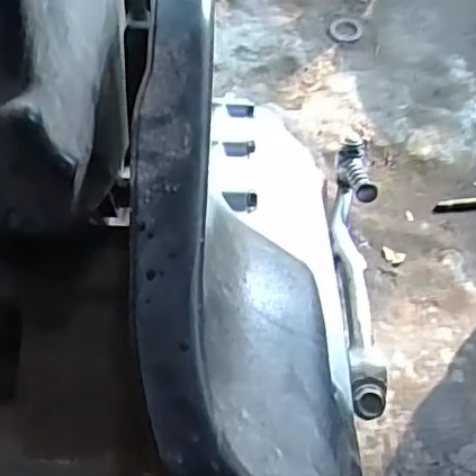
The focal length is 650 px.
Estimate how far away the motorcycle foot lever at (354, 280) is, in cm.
37.6
